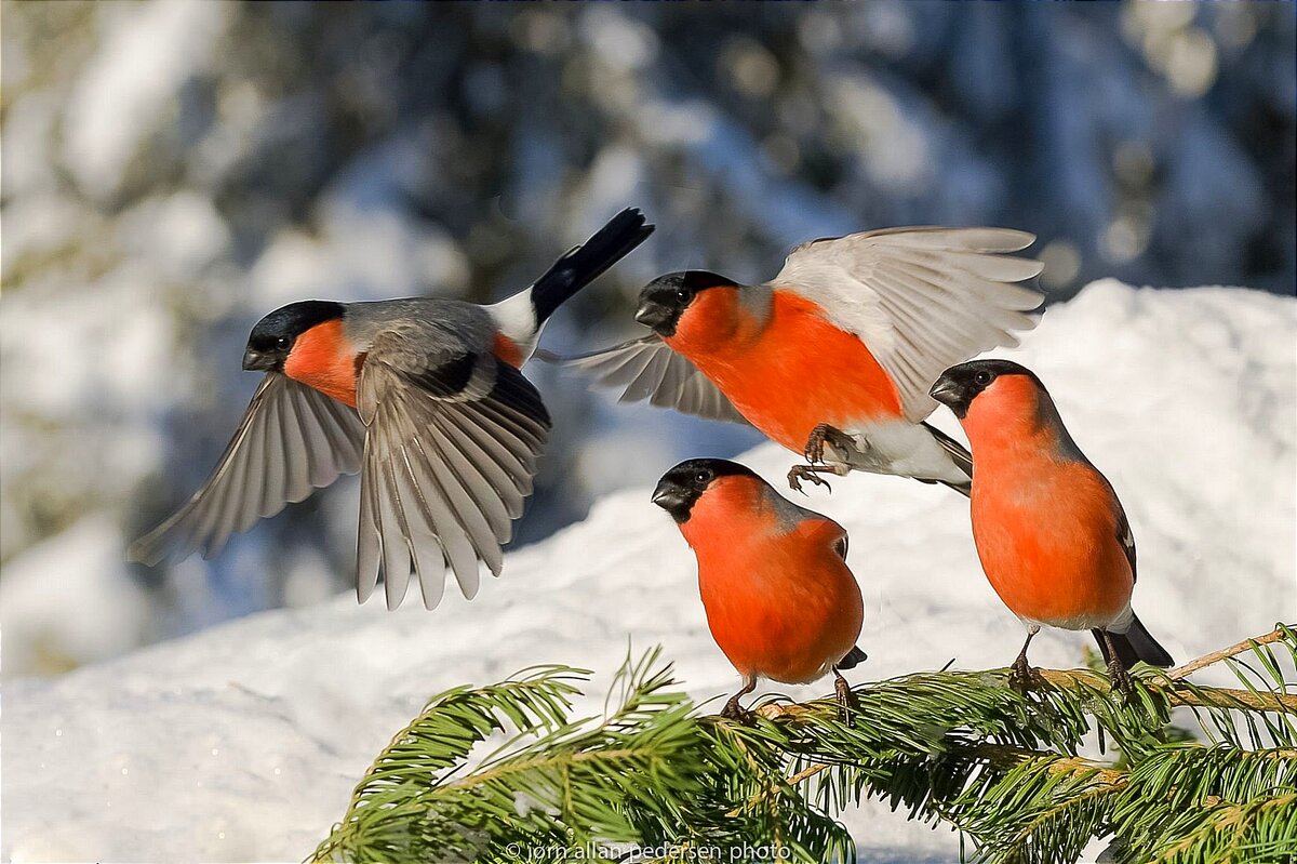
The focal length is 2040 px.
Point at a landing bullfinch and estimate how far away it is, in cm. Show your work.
Pixel: (395, 423)
Opposite edges: (149, 563), (651, 228)
Size in pixels = √((651 - 149)² + (563 - 228)²) = 604 px
True size ≈ 21.5 cm
Distance = focal length × true size / size in pixels = 2040 × 21.5 / 604 = 72.6 cm
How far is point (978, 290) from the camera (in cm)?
68.5
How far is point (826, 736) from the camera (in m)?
0.673
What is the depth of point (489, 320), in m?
0.761
